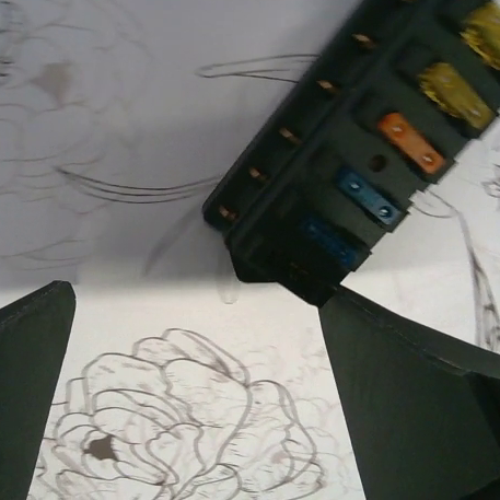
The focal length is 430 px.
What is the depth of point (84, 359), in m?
0.173
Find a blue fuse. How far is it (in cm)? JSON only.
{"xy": [349, 182], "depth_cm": 12.2}
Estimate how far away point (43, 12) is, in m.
0.126
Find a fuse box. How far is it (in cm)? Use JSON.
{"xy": [420, 70], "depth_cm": 11.1}
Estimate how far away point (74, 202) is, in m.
0.148
